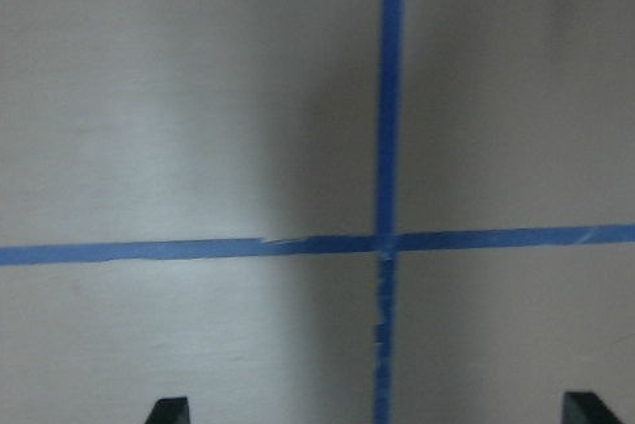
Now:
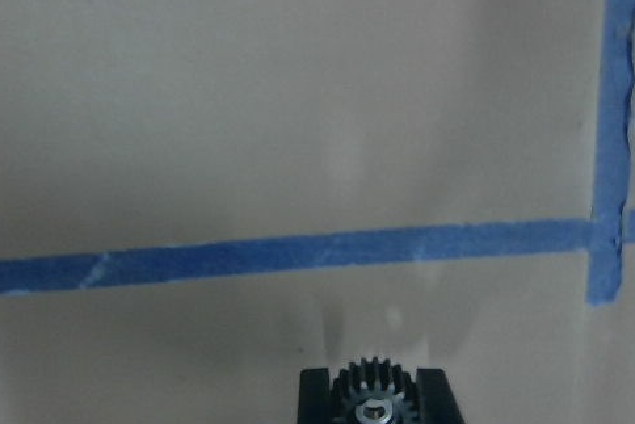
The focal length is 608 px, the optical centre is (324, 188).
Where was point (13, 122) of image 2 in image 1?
[616, 153]
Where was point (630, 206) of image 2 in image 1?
out of view
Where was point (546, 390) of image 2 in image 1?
out of view
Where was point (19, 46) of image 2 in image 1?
[630, 117]
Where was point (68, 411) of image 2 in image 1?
[597, 301]
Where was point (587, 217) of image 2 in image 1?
out of view
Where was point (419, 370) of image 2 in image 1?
out of view
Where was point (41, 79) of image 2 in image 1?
out of view
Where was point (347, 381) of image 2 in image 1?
on the gripper
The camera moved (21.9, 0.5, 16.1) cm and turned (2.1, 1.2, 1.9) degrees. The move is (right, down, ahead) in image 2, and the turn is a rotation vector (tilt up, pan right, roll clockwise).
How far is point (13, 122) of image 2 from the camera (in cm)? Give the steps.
Same point in image 1: (616, 153)
Lens distortion: small
Corrected for the turn = (616, 153) rotated by (-2.1, -1.2, -1.9) degrees = (599, 166)
Parallax in x = 599 - 13 = 586 px
Pixels from centre = 599 - 324 = 275 px
Depth = (focal length · move right - pixels from centre · move ahead) / parallax = (608 · 21.9 - 275 · 16.1) / 586 = (13315.2 - 4427.5) / 586 = 8887.7 / 586 = 15.2 cm
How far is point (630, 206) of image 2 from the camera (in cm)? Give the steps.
Same point in image 1: out of view, so can't triangulate
Depth by eye ≈ 16.7 cm
